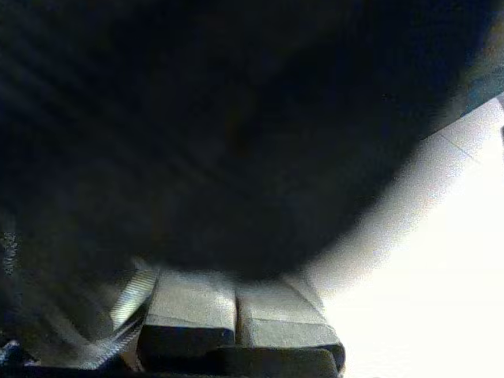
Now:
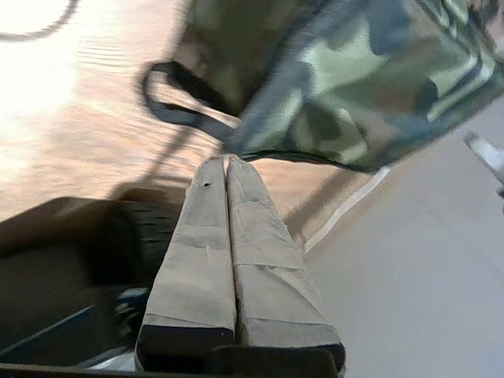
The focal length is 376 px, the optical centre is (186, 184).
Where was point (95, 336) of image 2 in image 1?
out of view
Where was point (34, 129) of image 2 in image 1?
out of view
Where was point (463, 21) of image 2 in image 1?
out of view
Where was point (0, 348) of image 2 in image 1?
out of view
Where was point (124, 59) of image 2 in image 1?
out of view
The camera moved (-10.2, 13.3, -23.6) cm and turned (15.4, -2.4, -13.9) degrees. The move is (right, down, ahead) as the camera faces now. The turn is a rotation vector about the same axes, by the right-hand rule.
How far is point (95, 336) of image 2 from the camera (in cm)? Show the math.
Match in image 1: out of view, so can't triangulate
Depth ≈ 36.9 cm
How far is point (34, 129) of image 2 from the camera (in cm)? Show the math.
Match in image 1: out of view, so can't triangulate
Depth ≈ 43.9 cm
